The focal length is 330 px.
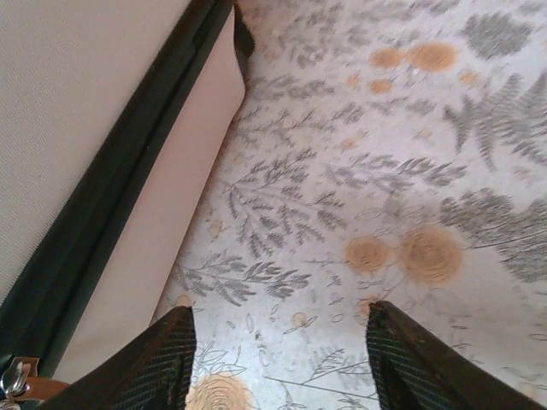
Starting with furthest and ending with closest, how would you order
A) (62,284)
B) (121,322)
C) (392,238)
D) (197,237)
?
(197,237) → (392,238) → (121,322) → (62,284)

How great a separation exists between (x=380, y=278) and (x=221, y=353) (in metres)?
0.119

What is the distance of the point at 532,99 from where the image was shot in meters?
0.262

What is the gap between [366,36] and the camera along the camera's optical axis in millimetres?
338

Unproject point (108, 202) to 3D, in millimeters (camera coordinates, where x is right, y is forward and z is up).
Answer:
(-84, 167, 3)

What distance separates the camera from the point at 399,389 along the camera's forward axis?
7.9 cm

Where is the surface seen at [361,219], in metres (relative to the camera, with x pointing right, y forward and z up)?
(0.065, 0.247, -0.008)

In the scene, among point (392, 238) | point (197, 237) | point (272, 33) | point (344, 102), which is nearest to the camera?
point (392, 238)

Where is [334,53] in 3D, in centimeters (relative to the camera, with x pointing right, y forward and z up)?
(6.1, 33.7, 15.7)

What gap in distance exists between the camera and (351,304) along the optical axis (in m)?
0.221

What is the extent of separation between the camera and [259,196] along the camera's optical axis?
0.905 feet

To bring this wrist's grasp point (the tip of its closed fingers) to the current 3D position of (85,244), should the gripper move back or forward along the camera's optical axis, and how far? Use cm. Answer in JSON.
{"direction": "forward", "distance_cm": 6.2}

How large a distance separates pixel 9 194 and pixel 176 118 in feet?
0.345

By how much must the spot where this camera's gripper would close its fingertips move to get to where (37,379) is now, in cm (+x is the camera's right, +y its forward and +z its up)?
(-10.0, 4.0, -3.9)

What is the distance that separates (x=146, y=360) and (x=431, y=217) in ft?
0.726

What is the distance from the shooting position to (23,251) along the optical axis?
0.137 meters

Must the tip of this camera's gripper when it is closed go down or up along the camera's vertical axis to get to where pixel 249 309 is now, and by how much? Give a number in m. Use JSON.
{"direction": "down", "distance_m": 0.039}

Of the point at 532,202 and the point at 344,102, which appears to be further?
the point at 344,102

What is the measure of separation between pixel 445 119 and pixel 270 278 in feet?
0.629

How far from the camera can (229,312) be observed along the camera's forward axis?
236 mm

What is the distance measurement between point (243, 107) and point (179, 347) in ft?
0.923

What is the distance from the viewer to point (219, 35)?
24.6 cm

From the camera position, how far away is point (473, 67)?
290mm

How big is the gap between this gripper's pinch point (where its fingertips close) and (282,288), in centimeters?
14.2

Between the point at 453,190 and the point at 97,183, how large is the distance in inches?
9.11

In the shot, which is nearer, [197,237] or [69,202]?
[69,202]

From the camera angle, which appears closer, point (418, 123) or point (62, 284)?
point (62, 284)
